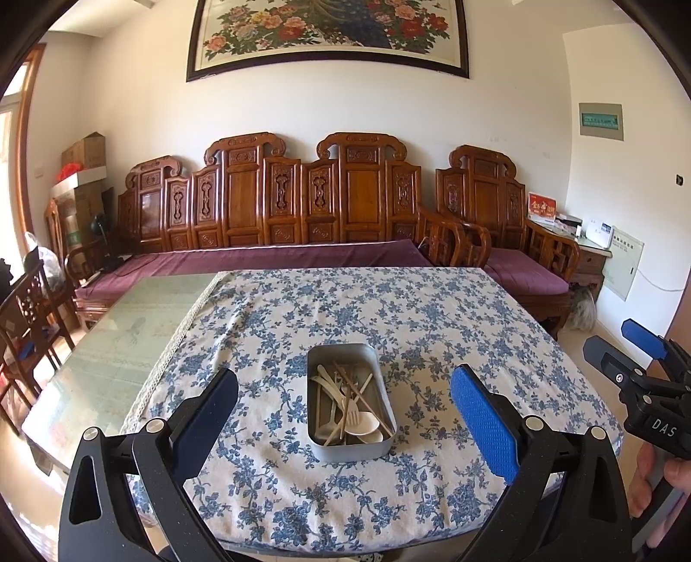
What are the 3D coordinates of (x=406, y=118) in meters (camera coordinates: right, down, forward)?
(0.371, -1.055, 1.312)

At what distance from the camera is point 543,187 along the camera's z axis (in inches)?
56.92

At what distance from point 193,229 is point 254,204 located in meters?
0.436

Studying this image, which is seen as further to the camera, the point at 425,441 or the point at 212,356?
the point at 212,356

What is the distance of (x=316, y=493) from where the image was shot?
0.281 meters

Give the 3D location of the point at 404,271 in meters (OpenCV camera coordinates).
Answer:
(0.205, -0.077, 0.896)

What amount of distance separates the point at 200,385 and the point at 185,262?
1090mm

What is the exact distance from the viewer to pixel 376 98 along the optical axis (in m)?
1.255

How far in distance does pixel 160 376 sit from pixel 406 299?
0.648 metres

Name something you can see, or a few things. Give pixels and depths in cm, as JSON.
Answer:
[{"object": "blue-flowered cloth", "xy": [302, 489], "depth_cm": 28.2}, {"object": "grey metal tin", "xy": [318, 450], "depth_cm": 30.8}, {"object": "utensils", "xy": [342, 401], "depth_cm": 39.2}, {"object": "counter", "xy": [432, 311], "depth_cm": 67.5}]

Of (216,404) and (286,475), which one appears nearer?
(216,404)

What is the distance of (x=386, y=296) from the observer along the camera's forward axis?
0.742 meters

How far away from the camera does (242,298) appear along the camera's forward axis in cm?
72.6

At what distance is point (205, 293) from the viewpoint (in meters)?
0.739

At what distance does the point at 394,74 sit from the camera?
3.862 ft

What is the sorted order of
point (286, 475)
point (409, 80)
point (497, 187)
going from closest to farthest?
point (286, 475) → point (409, 80) → point (497, 187)

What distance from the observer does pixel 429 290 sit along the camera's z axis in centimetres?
78.0

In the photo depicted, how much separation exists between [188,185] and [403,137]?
1363mm
